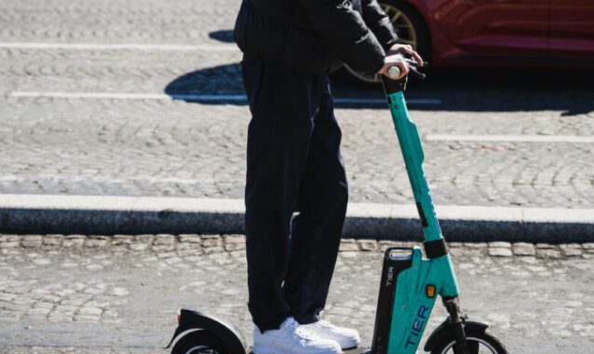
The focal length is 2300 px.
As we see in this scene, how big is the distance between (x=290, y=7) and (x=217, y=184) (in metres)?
5.93

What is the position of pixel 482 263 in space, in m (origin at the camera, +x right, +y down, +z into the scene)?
(0.91, 0.43, 11.30)

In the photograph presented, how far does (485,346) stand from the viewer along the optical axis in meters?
8.31

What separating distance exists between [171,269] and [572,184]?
128 inches

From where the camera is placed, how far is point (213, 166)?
14412 mm

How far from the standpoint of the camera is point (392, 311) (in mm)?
8013

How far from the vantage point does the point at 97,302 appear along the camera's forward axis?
1031cm

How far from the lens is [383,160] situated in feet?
48.3

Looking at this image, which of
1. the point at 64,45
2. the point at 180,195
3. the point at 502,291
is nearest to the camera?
the point at 502,291

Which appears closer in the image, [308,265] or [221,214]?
[308,265]

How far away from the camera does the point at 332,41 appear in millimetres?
7552

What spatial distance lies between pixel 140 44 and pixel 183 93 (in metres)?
4.00

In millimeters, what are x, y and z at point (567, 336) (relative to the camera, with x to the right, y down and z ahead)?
(1116, 658, 9495)

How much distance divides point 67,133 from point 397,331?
8464 millimetres

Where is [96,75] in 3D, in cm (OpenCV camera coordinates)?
(-175, -89, 2008)

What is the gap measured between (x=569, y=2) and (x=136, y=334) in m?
10.1

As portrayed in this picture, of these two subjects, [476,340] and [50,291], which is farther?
[50,291]

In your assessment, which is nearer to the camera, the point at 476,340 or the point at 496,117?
the point at 476,340

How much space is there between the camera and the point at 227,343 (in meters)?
8.21

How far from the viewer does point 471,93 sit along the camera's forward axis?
62.8ft

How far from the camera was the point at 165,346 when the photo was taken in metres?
8.97

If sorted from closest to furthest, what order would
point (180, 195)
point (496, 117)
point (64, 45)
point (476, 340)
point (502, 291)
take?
point (476, 340) → point (502, 291) → point (180, 195) → point (496, 117) → point (64, 45)

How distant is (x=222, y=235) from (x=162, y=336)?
8.57 ft
